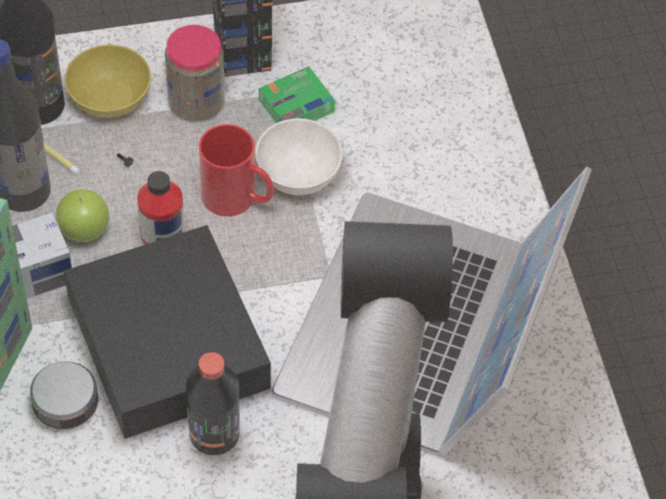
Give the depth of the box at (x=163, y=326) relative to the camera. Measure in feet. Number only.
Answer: 7.5
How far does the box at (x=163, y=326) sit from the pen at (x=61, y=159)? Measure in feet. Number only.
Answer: 1.2
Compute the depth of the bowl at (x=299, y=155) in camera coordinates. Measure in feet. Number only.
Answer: 8.3
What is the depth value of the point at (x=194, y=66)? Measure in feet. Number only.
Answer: 8.1
